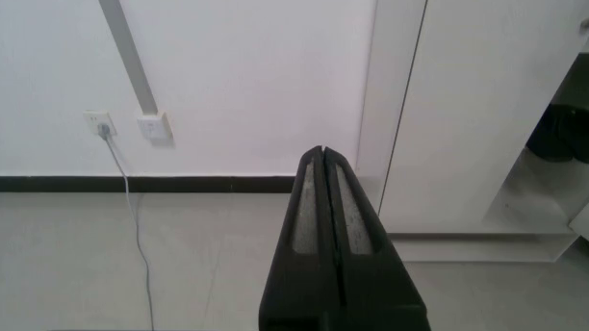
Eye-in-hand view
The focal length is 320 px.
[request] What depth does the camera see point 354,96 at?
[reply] 27.8 inches
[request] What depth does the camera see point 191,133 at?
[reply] 30.5 inches
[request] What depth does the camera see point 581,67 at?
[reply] 25.0 inches
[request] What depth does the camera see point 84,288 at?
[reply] 28.1 inches
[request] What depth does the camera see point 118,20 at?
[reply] 23.9 inches
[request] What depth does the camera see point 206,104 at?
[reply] 28.5 inches
